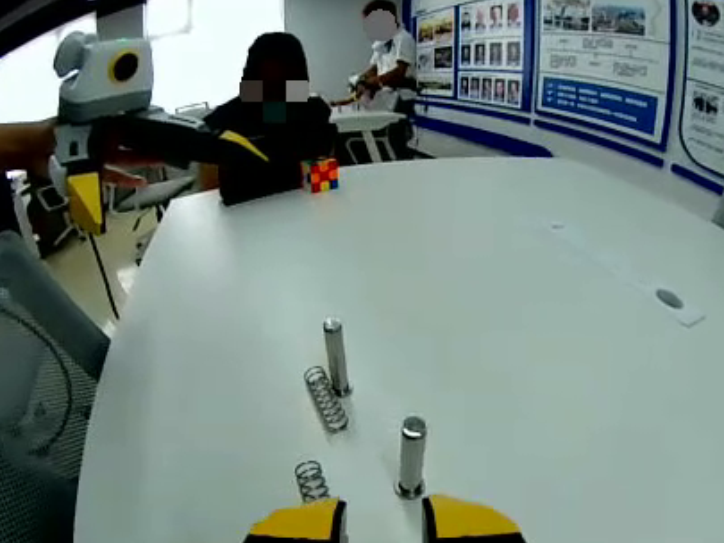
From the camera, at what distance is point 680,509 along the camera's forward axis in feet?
0.43

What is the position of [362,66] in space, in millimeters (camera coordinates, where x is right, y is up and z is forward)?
(-36, 2604, 4281)

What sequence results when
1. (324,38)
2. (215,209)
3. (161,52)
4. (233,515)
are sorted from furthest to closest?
(324,38)
(161,52)
(215,209)
(233,515)

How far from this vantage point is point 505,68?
8.915ft

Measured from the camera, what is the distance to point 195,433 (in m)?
0.22

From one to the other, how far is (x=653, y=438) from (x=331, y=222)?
0.47 meters

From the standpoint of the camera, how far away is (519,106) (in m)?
2.69

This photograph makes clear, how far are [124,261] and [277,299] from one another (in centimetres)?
265.9

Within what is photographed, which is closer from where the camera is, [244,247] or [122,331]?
[122,331]

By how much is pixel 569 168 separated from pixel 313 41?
414.7 cm

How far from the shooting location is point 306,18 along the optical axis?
12.519ft

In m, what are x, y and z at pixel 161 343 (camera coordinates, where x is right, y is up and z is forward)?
(-0.185, -0.060, 0.307)

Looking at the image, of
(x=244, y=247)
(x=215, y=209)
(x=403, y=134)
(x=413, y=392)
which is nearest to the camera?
(x=413, y=392)

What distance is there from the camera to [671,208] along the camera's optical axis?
2.256 ft

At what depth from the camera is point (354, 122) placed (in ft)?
7.03

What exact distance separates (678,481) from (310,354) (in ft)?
0.94

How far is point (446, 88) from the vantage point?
3624 millimetres

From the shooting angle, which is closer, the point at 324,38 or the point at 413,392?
the point at 413,392

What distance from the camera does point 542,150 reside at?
2.59 m

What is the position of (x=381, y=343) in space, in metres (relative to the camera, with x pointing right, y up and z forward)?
(0.015, -0.057, 0.295)

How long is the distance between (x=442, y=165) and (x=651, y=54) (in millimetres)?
1862

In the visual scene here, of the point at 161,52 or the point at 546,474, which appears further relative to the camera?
the point at 161,52

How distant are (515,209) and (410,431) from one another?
1.684ft
